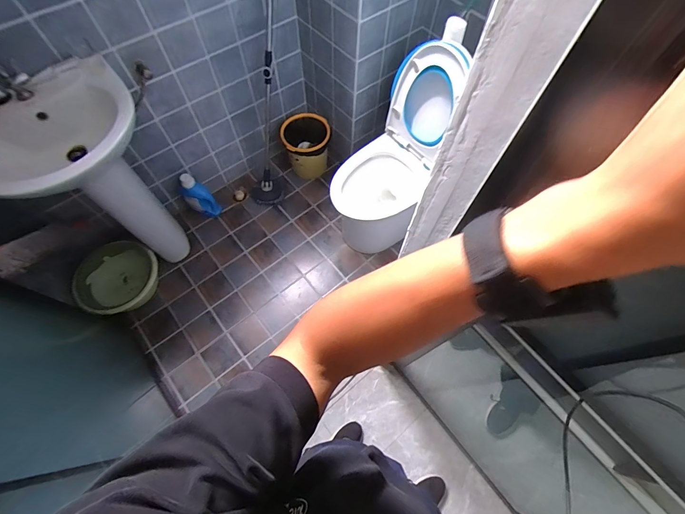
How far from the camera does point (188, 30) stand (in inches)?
46.91

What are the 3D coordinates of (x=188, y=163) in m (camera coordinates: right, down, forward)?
(-0.774, -0.471, 1.646)

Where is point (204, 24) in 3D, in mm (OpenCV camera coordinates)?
(-511, -859, 1210)

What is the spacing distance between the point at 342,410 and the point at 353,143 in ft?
4.21

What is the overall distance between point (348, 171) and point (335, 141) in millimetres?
457

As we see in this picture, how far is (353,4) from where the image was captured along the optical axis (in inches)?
45.35

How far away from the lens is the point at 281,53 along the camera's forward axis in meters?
1.47

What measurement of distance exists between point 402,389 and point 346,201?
84.8 centimetres

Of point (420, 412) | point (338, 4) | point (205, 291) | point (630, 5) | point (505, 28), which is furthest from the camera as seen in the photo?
point (205, 291)

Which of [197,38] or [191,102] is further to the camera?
[191,102]

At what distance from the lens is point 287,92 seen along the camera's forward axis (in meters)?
1.67

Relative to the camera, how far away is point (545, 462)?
1272 mm

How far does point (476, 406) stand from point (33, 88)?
1927 millimetres

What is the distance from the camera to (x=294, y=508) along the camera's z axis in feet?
0.78

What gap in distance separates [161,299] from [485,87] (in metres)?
1.65

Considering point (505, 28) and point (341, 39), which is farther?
point (341, 39)

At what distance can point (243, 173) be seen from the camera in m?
1.91

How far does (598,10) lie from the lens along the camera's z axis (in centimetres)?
20.5

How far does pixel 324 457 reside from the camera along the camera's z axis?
0.35 m

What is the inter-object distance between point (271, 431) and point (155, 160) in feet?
5.29

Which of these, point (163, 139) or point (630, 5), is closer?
point (630, 5)

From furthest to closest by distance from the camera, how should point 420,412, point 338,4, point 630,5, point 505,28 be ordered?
point 420,412 > point 338,4 > point 505,28 > point 630,5

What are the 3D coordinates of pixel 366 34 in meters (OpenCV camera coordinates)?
(0.089, -0.838, 1.232)
